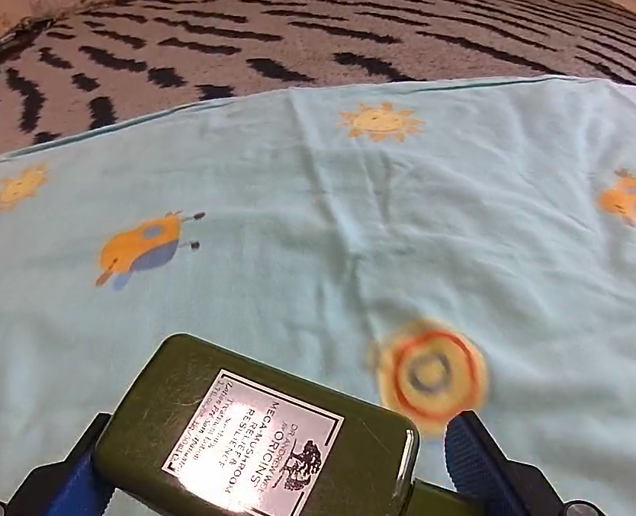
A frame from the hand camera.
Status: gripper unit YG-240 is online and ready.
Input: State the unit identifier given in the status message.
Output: The unit identifier is YG-240.
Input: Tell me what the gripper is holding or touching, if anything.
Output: The gripper is holding a dark green bottle with a printed label.
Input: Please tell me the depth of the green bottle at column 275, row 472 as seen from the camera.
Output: 8.3 centimeters
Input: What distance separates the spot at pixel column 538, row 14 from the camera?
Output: 65.2 centimeters
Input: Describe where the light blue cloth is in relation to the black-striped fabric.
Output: The light blue cloth lies in front of the black-striped fabric.
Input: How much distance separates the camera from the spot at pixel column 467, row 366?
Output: 16.6 centimeters
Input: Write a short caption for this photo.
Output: Green Origins bottle above a light blue cloth
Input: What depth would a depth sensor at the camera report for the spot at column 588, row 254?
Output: 20.6 centimeters
